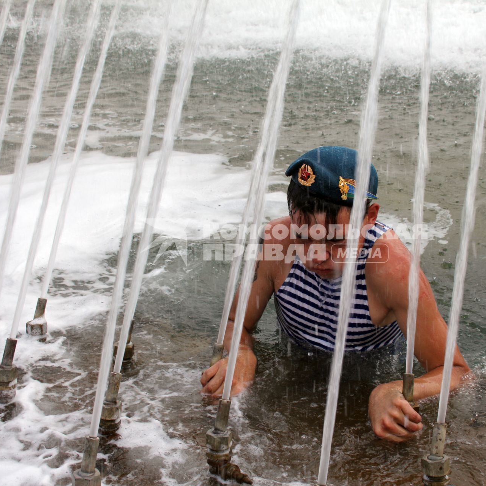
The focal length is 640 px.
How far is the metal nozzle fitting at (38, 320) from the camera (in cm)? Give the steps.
Opposite edges: (39, 297), (38, 336)
Actual size ~ 21.1 cm
Apparent size = sqrt((39 - 38)**2 + (336 - 297)**2) = 39 px
Distance = focal length * actual size / apparent size = 640 * 21.1 / 39 = 346.3 cm
